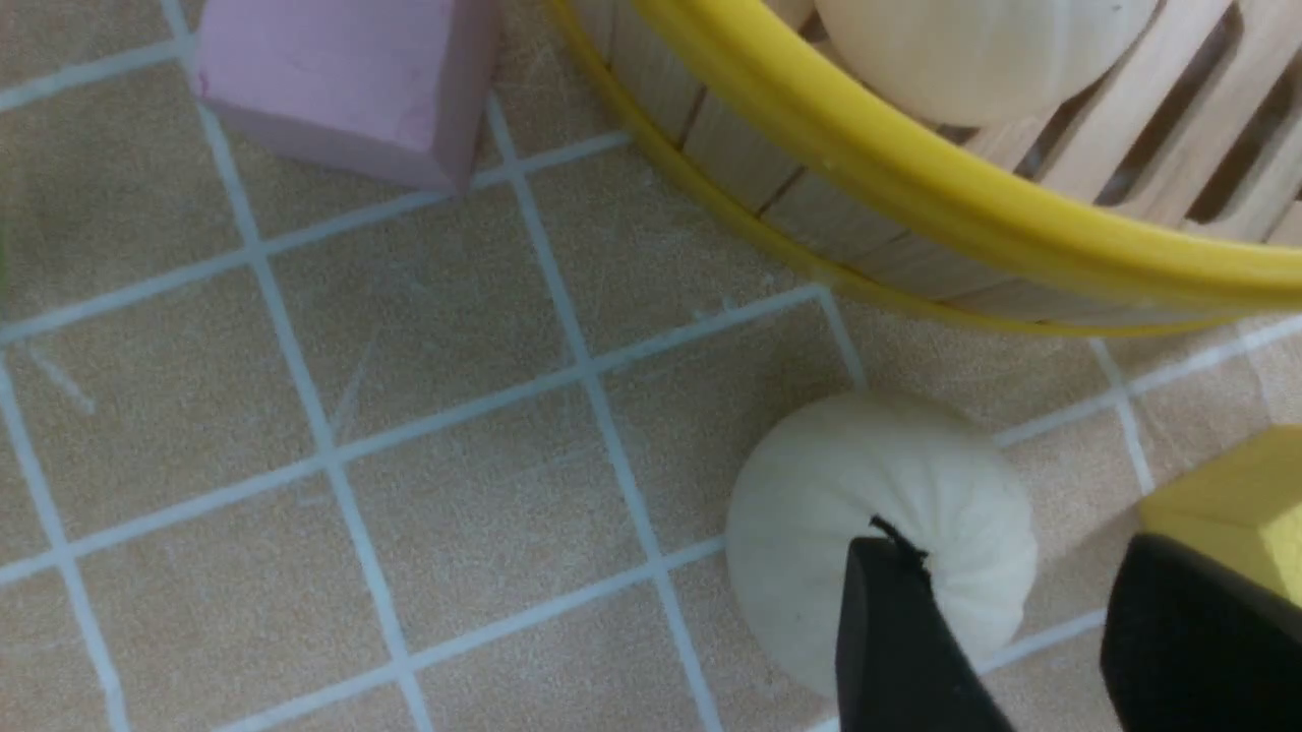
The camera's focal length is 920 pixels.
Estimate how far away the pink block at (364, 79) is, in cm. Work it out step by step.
Real span ≈ 4.5 cm
Opposite edges: (195, 52), (485, 99)
Span in the image = √((485 - 195)² + (99 - 52)²) = 294 px
Depth = focal length · real span / span in the image = 920 · 4.5 / 294 = 14.1 cm
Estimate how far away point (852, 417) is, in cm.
16.3
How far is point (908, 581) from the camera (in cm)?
10.2
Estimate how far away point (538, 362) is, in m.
0.166
